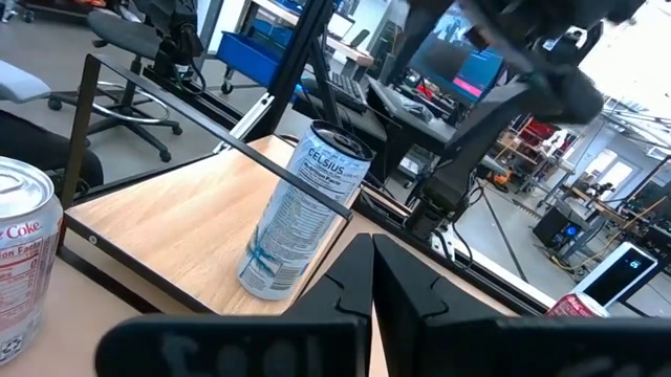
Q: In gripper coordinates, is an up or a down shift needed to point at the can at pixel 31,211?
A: Down.
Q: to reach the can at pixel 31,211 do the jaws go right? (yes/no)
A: No.
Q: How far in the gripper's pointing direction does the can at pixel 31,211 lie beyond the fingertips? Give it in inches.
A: 3.0 inches.
